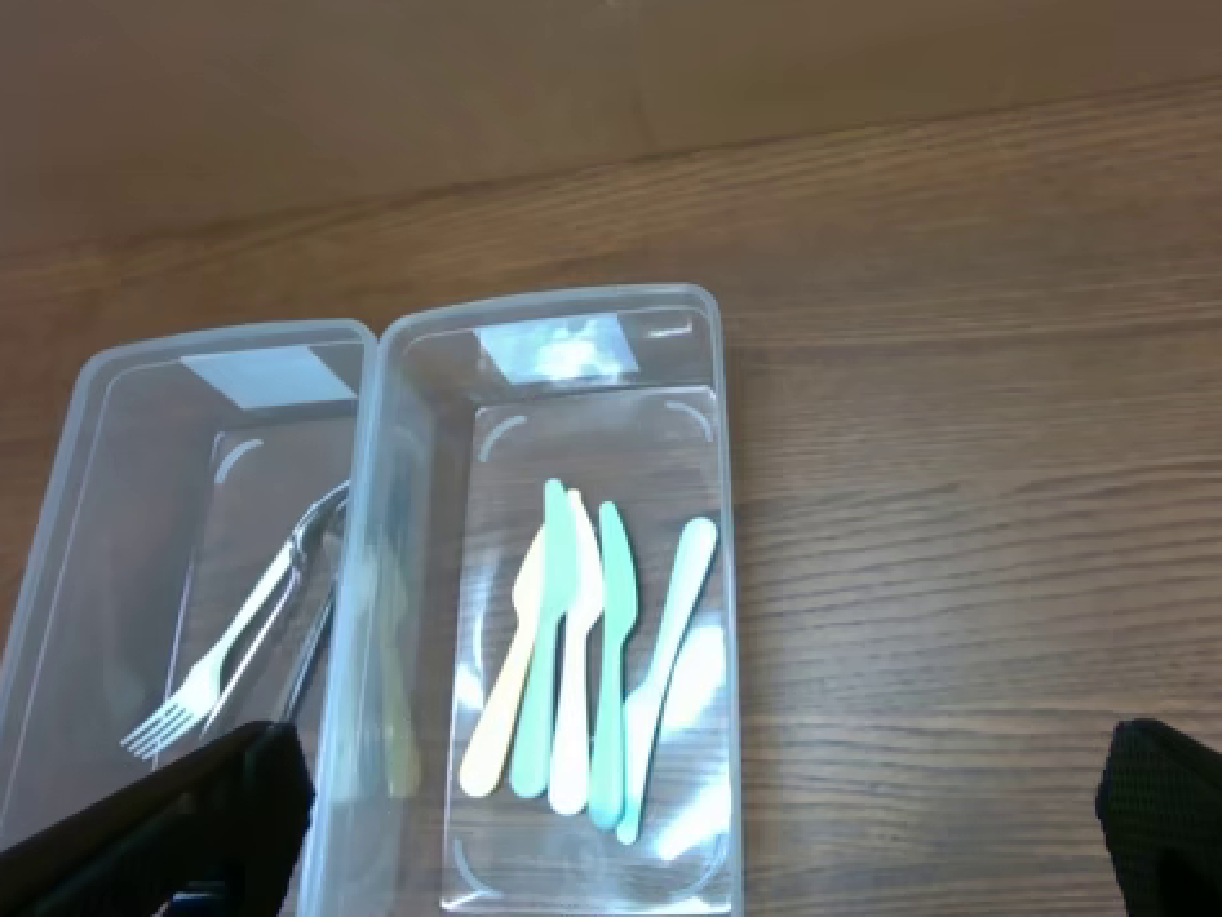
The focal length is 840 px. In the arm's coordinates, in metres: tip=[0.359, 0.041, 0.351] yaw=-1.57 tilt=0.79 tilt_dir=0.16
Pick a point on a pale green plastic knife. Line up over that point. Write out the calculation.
Pale green plastic knife: at (536, 724)
Spot straight below the gripper: (805, 758)
Offset right in the picture ~ -0.144 m
Offset up in the picture ~ 0.016 m
Picture right, in the arm's axes = (cos(yaw), sin(yaw)) = (cos(-1.57), sin(-1.57)) = (0.001, -1.000)
Picture up, in the arm's axes = (-sin(yaw), cos(yaw)) = (1.000, 0.001)
Move = offset right * picture right + offset up * picture up = -0.144 * (0.001, -1.000) + 0.016 * (1.000, 0.001) = (0.016, 0.144) m
Goal = tip + move = (0.359, 0.041) + (0.016, 0.144) = (0.375, 0.185) m
Distance to move = sqrt(0.016**2 + 0.144**2) = 0.145 m
Lined up already (within 0.02 m)? 0.145 >= 0.02, so no
